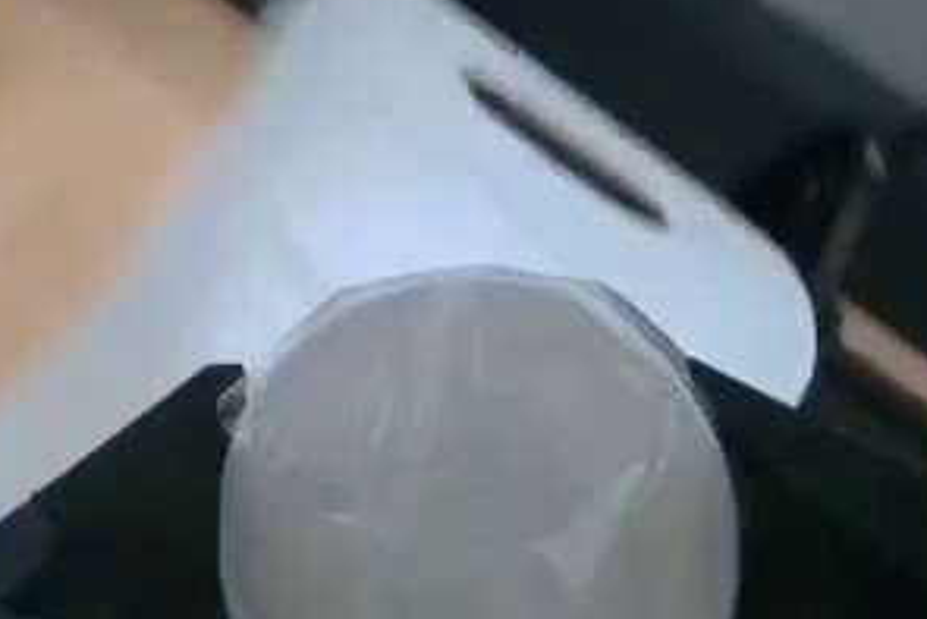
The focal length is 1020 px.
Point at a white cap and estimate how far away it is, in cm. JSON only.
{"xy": [482, 523], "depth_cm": 8.1}
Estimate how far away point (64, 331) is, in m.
0.28
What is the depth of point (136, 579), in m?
0.07
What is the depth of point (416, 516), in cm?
8.2
